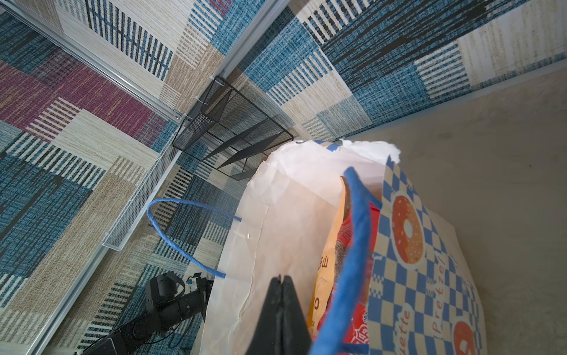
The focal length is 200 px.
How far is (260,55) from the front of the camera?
1.708 feet

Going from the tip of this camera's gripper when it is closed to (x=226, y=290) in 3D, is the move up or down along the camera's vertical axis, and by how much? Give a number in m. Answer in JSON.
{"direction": "down", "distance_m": 0.114}

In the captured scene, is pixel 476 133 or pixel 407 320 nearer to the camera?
pixel 407 320

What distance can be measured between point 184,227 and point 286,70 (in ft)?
2.252

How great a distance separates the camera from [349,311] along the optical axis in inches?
3.04

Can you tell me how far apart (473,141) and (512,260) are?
0.646 ft

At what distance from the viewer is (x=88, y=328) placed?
61.3cm

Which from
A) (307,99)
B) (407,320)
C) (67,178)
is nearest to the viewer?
(407,320)

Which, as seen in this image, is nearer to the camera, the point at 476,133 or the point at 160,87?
the point at 476,133

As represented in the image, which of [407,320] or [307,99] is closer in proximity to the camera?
[407,320]

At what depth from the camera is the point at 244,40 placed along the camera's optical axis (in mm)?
444

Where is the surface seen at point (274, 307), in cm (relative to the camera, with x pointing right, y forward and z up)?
(-0.2, 7.3, -4.5)

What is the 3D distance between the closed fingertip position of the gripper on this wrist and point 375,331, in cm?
6.9

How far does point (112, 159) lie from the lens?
71.0 centimetres

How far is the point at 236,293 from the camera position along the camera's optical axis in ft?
0.978

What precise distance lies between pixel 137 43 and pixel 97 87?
271 millimetres

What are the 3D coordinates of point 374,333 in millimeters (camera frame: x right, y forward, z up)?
(54, 114, -85)

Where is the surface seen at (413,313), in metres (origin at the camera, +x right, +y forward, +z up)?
(0.097, 0.145, -0.094)

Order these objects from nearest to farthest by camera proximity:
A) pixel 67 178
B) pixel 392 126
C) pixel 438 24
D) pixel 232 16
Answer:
pixel 438 24 < pixel 232 16 < pixel 392 126 < pixel 67 178

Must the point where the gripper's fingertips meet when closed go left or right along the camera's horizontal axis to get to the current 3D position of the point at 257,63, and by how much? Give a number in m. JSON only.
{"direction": "left", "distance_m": 0.060}

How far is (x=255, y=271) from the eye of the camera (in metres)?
0.308

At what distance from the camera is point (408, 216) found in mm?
163

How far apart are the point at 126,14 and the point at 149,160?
0.444 m

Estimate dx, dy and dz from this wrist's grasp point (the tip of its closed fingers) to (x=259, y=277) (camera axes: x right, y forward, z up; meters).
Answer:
(-0.031, 0.212, -0.096)

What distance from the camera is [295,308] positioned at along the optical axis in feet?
0.237

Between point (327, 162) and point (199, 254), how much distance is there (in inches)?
31.10

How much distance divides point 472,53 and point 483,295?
0.396 m
